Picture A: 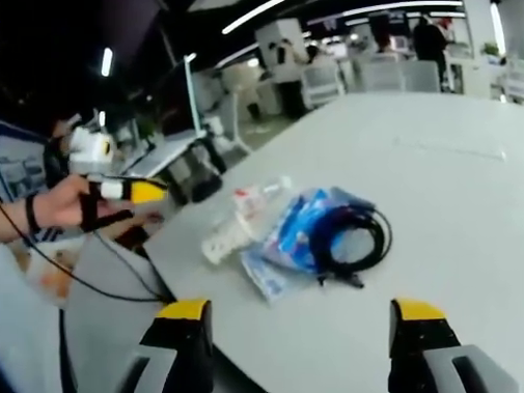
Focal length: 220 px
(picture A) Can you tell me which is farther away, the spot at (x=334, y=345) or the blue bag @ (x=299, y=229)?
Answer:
the blue bag @ (x=299, y=229)
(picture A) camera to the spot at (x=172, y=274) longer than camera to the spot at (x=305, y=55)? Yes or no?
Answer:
no
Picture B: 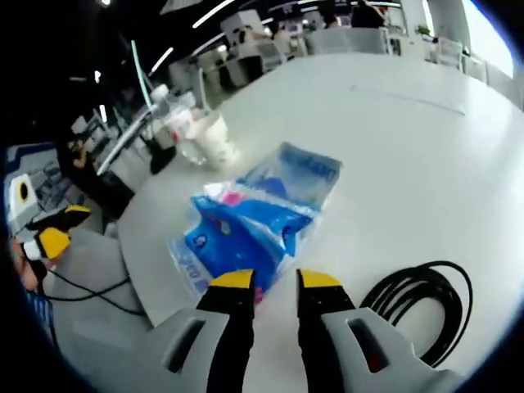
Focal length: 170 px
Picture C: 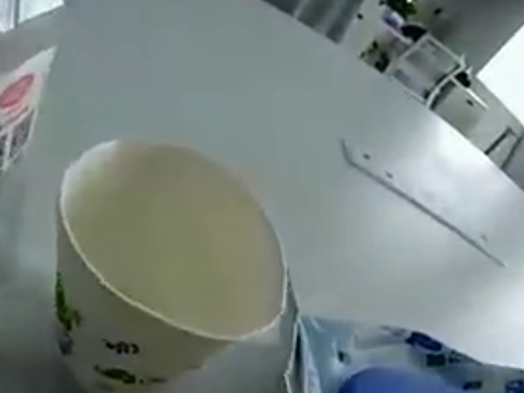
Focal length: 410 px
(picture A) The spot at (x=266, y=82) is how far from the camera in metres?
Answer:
approx. 3.834m
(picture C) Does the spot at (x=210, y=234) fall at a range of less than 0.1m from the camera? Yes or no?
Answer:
no
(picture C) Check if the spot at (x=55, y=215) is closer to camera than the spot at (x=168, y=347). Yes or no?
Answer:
no
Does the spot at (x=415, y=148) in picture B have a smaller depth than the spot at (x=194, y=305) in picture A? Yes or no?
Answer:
no
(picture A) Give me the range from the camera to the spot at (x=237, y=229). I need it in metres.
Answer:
approx. 0.331m
